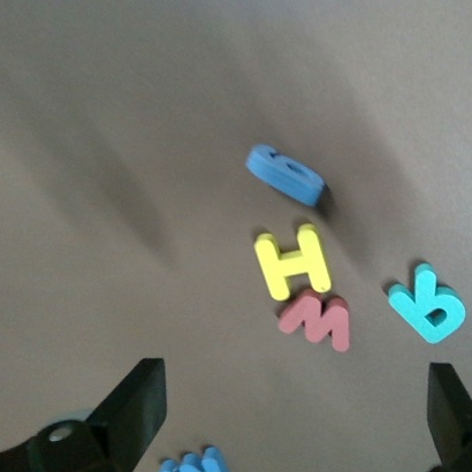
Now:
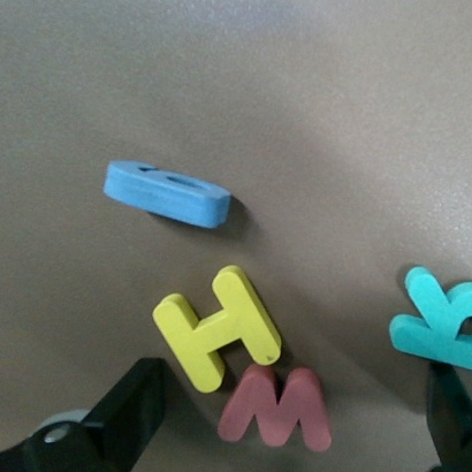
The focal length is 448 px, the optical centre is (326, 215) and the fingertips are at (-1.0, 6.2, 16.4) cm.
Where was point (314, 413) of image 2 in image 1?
[342, 327]
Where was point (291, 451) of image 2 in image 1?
[322, 348]
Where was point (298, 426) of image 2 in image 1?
[330, 333]
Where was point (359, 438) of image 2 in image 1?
[366, 349]
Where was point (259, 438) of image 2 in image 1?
[303, 335]
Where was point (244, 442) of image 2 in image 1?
[292, 335]
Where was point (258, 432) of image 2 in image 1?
[304, 331]
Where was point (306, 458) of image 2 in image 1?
[329, 354]
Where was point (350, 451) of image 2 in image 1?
[359, 355]
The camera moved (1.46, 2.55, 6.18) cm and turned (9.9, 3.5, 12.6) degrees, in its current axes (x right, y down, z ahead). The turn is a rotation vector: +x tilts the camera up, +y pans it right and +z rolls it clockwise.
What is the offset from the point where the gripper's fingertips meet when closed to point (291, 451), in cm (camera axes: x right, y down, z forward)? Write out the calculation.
Same point in image 1: (322, 348)
Lens distortion: small
Without the rotation = (322, 348) rotated by (-9.9, -3.5, -12.6) degrees = (334, 438)
Parallax in x = 334 − 291 = 43 px
Pixels from centre = 334 − 326 = 8 px
Depth = (focal length × move right − pixels from centre × move ahead) / parallax = (448 × 1.46 − 8 × 6.18) / 43 = (654.08 − 49.44) / 43 = 604.64 / 43 = 14.1 cm
Right of the camera = (x − centre x) × depth / focal length = (291 − 326) × 14.1 / 448 = -1.1 cm
Down from the camera = (y − centre y) × depth / focal length = (451 − 215) × 14.1 / 448 = 7.4 cm
From the fingertips = (right, down, depth) − fingertips = (-1.1, 7.4, 14.1) − (-1.0, 6.2, 16.4) = (-0.1, 1.2, -2.3) cm
Is that point where the fingertips would close? maybe
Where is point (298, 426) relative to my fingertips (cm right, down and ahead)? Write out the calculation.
Same point in image 1: (330, 333)
Lens distortion: small
Without the rotation = (330, 333) rotated by (-9.9, -3.5, -12.6) degrees = (338, 419)
Parallax in x = 338 − 298 = 40 px
Pixels from centre = 338 − 326 = 12 px
Depth = (focal length × move right − pixels from centre × move ahead) / parallax = (448 × 1.46 − 12 × 6.18) / 40 = (654.08 − 74.16) / 40 = 579.92 / 40 = 14.5 cm
Right of the camera = (x − centre x) × depth / focal length = (298 − 326) × 14.5 / 448 = -0.9 cm
Down from the camera = (y − centre y) × depth / focal length = (426 − 215) × 14.5 / 448 = 6.8 cm
From the fingertips = (right, down, depth) − fingertips = (-0.9, 6.8, 14.5) − (-1.0, 6.2, 16.4) = (0.1, 0.6, -1.9) cm
Is that point where the fingertips would close? yes
